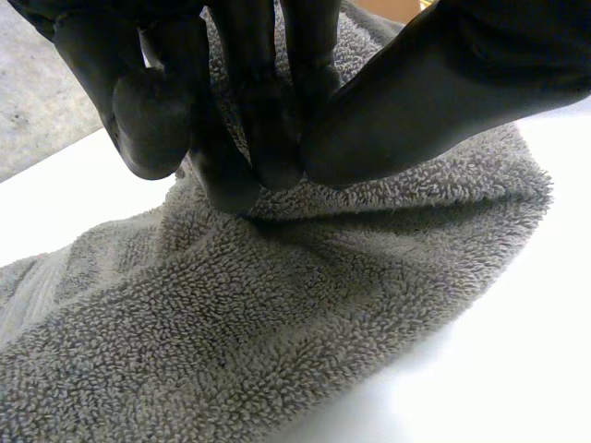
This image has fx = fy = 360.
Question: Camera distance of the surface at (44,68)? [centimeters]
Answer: 61.6

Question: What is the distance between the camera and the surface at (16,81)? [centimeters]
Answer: 58.8

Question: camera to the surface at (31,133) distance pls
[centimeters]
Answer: 61.4

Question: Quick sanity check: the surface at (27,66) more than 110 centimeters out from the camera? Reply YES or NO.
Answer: NO.

